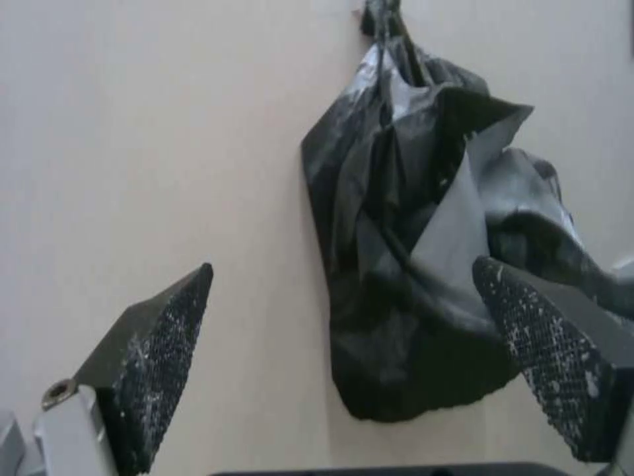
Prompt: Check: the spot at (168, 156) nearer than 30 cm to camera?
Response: No

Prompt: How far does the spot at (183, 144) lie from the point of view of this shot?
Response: Approximately 37.9 cm.

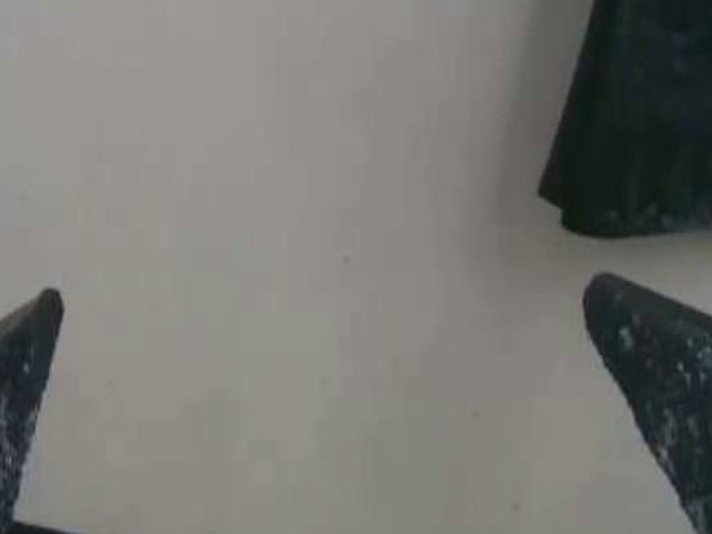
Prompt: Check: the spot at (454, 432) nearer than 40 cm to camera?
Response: No

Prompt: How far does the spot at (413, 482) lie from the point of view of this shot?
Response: Approximately 62.4 cm.

